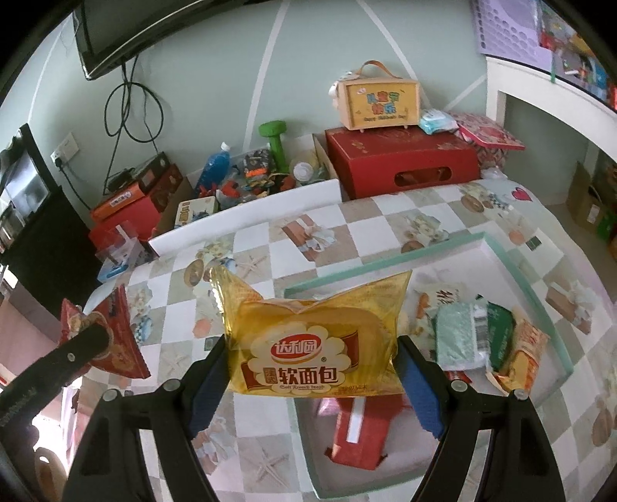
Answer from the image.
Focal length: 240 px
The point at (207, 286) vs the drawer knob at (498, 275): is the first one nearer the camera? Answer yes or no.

There isn't a drawer knob in this view.

